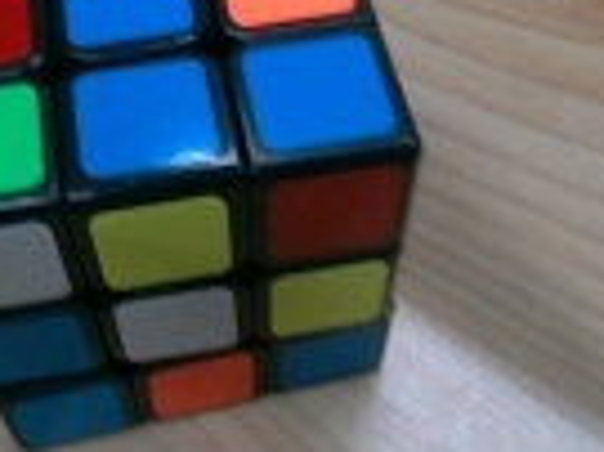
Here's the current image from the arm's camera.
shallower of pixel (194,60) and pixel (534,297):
pixel (194,60)
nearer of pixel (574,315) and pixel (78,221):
pixel (78,221)
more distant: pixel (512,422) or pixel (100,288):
pixel (512,422)
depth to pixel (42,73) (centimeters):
10.6
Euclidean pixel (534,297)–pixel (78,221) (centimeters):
8.4
